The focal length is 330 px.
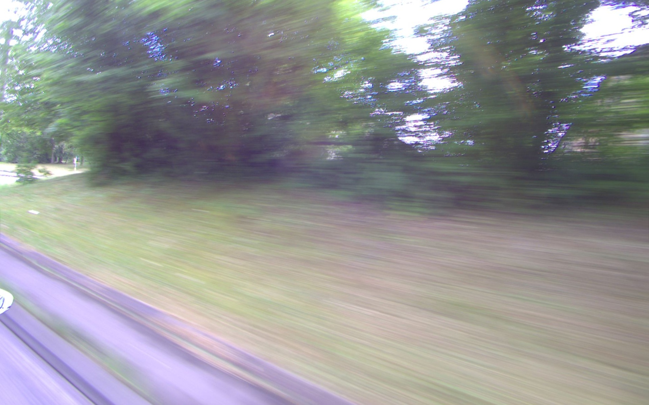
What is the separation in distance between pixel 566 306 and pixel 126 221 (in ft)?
25.6

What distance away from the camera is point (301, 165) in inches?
373

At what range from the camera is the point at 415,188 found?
560 cm

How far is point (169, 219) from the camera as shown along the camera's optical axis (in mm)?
7033

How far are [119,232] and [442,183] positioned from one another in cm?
616

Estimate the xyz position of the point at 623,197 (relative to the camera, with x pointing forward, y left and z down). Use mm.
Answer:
(5244, -4679, -210)

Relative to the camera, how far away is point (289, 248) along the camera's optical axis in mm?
5276

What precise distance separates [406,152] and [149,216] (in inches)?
222

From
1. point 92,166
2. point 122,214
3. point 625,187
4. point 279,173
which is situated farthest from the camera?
point 92,166

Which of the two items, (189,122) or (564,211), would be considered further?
(189,122)

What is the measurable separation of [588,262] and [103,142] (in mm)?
12160

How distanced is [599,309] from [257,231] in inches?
187

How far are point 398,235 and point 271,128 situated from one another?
195 inches

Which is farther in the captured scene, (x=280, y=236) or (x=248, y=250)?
(x=280, y=236)

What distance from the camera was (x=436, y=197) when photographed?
534cm

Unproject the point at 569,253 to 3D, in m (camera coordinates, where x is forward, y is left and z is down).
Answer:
(4.06, -2.96, 0.49)

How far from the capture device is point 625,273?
363 centimetres

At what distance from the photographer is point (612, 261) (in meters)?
3.85

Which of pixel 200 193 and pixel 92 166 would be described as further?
pixel 92 166

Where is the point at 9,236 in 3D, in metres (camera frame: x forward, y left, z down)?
(6.64, 6.30, 0.48)

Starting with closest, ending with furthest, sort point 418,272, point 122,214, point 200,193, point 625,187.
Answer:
point 418,272
point 625,187
point 122,214
point 200,193

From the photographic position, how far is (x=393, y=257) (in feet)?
15.2

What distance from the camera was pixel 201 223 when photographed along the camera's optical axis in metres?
6.61
